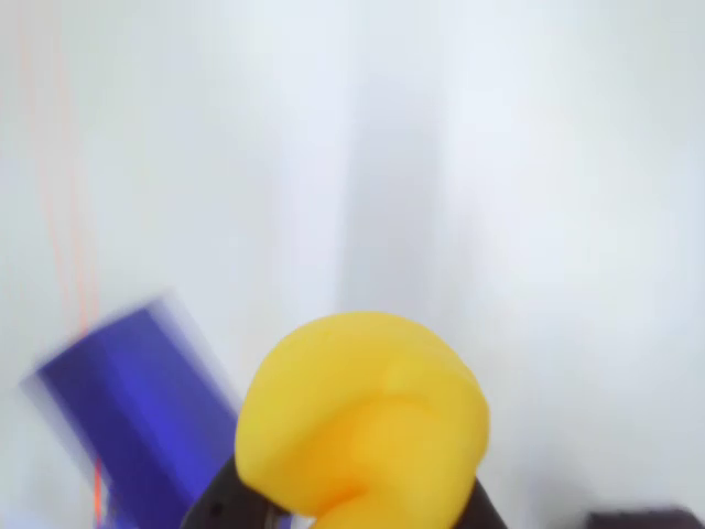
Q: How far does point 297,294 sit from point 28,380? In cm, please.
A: Looks like 29.6cm.
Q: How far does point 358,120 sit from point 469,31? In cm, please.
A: Looks like 8.8cm.
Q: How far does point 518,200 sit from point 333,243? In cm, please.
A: Looks like 12.4cm.
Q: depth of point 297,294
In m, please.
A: I'd say 0.286m.
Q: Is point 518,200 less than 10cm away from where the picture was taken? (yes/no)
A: No
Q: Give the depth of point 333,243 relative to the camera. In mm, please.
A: Somewhere near 279mm.
